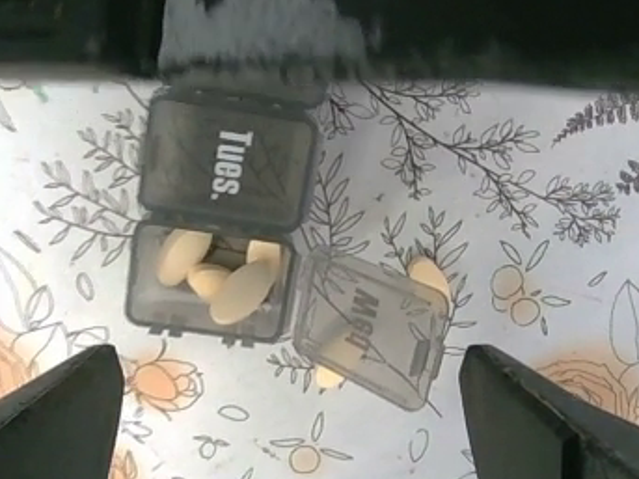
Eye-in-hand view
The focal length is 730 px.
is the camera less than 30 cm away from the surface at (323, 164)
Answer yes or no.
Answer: Yes
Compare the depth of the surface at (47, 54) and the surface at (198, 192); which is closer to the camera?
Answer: surface at (47, 54)
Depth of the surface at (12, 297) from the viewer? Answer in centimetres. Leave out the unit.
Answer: 19.3
